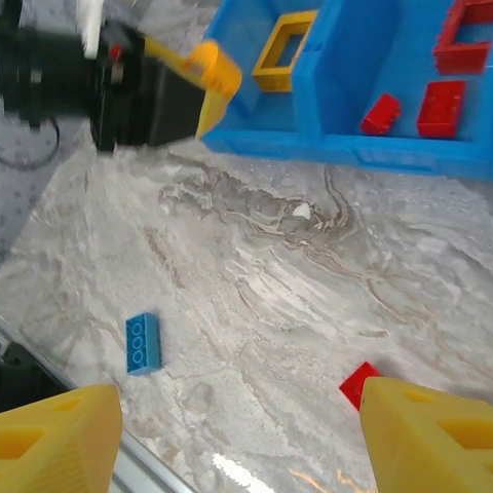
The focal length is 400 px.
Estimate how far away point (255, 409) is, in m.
0.37
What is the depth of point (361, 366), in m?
0.32
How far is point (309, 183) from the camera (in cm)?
43.6
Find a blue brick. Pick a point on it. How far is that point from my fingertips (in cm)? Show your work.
Where the fingertips would meet: at (240, 398), depth ≈ 9.3 cm
Blue brick: at (142, 329), depth ≈ 45.2 cm
Ahead = object depth - fingertip depth = 45.2 - 9.3 = 35.9 cm
Right of the fingertips ≈ -10.6 cm
Down from the fingertips ≈ 5.7 cm
Distance = √(ahead² + right² + down²) = √(35.9² + (-10.6)² + 5.7²) = 37.9 cm
